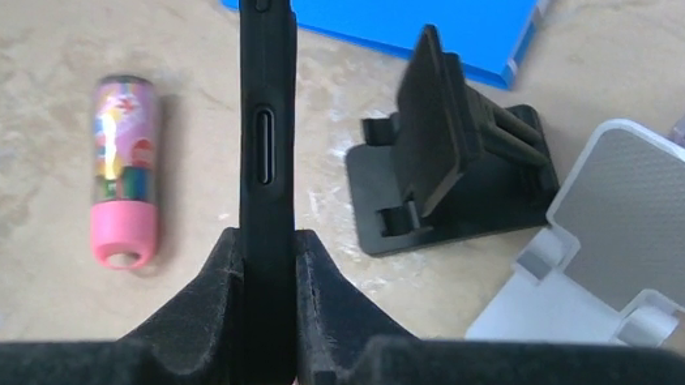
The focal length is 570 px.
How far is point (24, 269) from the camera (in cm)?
43.1
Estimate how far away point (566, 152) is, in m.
0.315
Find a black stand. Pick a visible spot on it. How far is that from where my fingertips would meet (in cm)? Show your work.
Where the fingertips would meet: pixel (271, 239), depth ~ 15.0 cm
Black stand: pixel (453, 179), depth ~ 22.5 cm
Ahead = object depth - fingertip depth = 22.5 - 15.0 = 7.5 cm
Right of the fingertips ~ 7.1 cm
Down from the fingertips ~ -1.6 cm
Straight-line distance = sqrt(ahead**2 + right**2 + down**2) = sqrt(7.5**2 + 7.1**2 + (-1.6)**2) = 10.5 cm
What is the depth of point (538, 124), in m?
0.315
